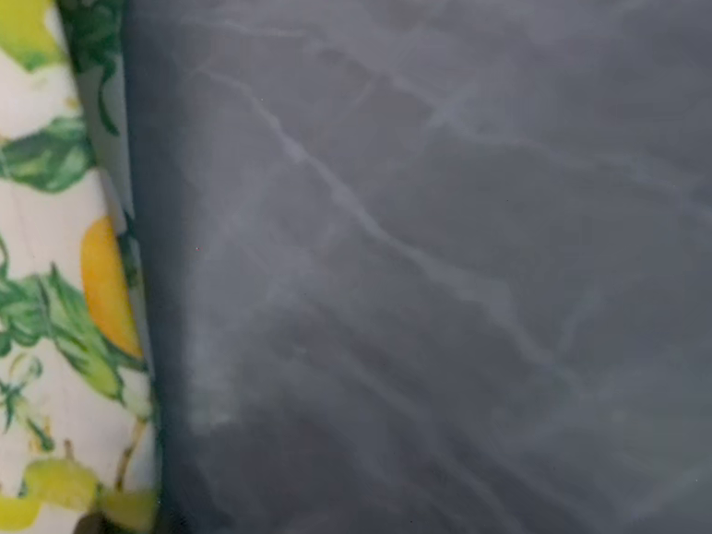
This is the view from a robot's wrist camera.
Estimate the camera's range to the surface at (x=191, y=324). I need it in m. A rough figure will do.
=> approximately 0.09 m
What's the camera's distance to the surface at (x=205, y=219)? I need it in m. A rough figure will do.
=> approximately 0.09 m
Tell me the distance from the camera to the surface at (x=272, y=46). I need it in m. A rough figure will do.
=> approximately 0.09 m
In this picture, how far from the camera is the surface at (x=530, y=75)? I need it in m. A rough figure will do.
=> approximately 0.09 m
Estimate the distance between the camera and the surface at (x=278, y=290). I need it in m. A rough figure will do.
=> approximately 0.09 m
What's the z-distance of the surface at (x=268, y=290) from the camera? I need it in m. A rough figure will do.
=> approximately 0.09 m
What's the distance from my viewpoint to the surface at (x=160, y=456)? I need it in m. A rough figure will do.
=> approximately 0.09 m
If you measured straight from the surface at (x=268, y=290) to the surface at (x=272, y=46) with a ruler, what would you get? I need it in m. A rough figure will do.
=> approximately 0.03 m
